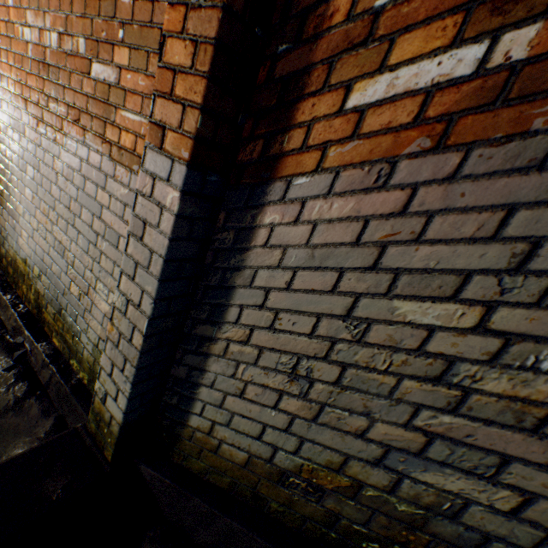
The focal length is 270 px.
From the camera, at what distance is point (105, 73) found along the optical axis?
1486mm

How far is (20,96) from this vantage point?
6.97 ft

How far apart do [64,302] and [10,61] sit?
76.6 inches

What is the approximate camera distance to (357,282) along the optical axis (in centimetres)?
90

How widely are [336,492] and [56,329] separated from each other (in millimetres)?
2314

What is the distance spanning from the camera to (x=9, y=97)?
225 cm

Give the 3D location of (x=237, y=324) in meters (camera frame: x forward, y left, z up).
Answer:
(1.19, 0.16, -0.22)

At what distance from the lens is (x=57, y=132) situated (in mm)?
1871

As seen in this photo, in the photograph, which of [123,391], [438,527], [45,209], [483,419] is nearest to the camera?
[483,419]

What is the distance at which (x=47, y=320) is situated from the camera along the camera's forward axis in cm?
225

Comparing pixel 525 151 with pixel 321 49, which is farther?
pixel 321 49

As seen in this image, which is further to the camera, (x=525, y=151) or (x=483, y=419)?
(x=483, y=419)

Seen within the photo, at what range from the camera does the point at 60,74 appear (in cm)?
175

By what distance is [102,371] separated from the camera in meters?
1.40

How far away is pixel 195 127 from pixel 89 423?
1649 millimetres

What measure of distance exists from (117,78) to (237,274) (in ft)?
4.11

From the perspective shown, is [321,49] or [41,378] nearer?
[321,49]

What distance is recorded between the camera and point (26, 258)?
2.37m

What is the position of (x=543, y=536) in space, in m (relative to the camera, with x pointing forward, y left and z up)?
(0.71, -0.70, -0.68)

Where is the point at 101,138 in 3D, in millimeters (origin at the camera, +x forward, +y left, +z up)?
(1592, 1002, 788)

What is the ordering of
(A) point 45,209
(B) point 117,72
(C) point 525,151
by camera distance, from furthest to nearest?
(A) point 45,209 → (B) point 117,72 → (C) point 525,151

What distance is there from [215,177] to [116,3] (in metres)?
1.12

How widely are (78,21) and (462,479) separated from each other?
8.92 ft
